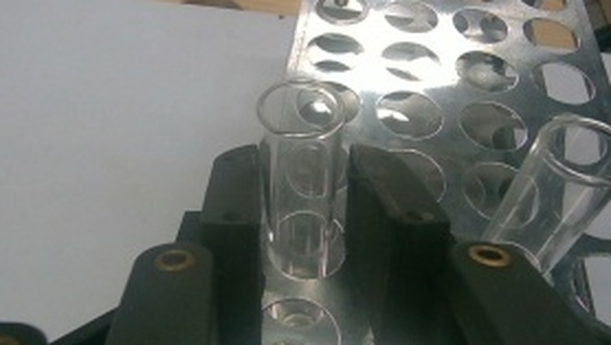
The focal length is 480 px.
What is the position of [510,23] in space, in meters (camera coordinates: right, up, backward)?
(0.070, 0.051, -0.171)

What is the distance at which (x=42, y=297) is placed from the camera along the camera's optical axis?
0.557ft

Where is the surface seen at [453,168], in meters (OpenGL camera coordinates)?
(0.035, 0.001, -0.117)

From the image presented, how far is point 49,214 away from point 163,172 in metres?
0.05

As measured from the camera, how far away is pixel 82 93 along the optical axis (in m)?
0.23

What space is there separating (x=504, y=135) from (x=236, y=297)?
3.55 inches

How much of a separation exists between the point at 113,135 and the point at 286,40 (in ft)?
0.36

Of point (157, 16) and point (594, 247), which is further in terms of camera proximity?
point (157, 16)

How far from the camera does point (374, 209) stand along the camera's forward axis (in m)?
0.08

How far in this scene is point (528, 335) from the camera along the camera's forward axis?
5.7cm

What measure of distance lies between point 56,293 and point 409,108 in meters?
0.14

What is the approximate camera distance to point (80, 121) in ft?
0.73

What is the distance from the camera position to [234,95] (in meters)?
0.24

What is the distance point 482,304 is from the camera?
6.2 centimetres

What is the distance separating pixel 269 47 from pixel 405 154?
16.7 cm

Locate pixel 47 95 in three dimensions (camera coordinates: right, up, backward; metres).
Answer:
(-0.129, 0.038, -0.230)

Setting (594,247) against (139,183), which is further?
(139,183)

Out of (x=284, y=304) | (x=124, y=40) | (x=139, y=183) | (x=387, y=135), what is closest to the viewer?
(x=284, y=304)

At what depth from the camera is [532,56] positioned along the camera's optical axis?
0.527 feet

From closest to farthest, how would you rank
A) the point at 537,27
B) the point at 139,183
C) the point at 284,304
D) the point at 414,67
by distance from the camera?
the point at 284,304, the point at 414,67, the point at 537,27, the point at 139,183

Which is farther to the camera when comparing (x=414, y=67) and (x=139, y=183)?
(x=139, y=183)

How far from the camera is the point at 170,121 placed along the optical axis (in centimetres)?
22.8

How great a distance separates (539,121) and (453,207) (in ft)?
0.15
